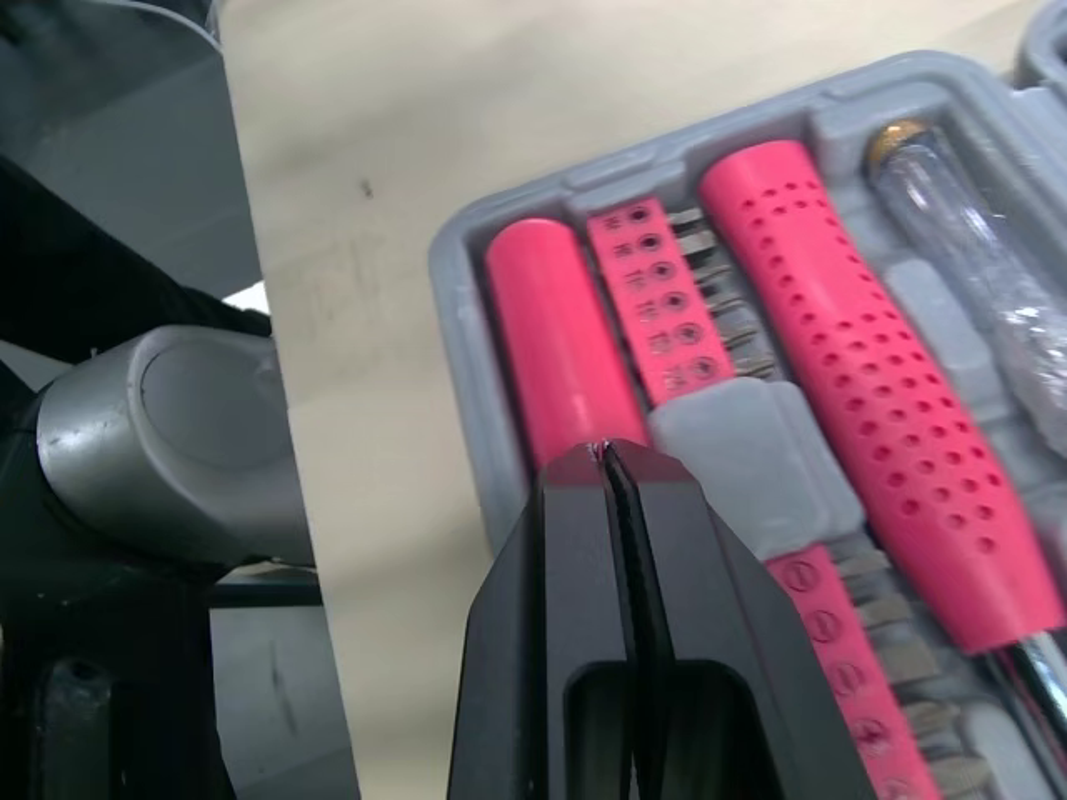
For an observer opposite the camera and looking at it, does the smooth pink handle at pixel (x=572, y=382) appear to the right of the dotted pink handle at pixel (x=946, y=515)?
A: yes B: no
=> A
Tap the smooth pink handle at pixel (x=572, y=382) on its side nearest the dotted pink handle at pixel (x=946, y=515). Does it scoot left or right as the camera sees it?
A: right B: left
=> B
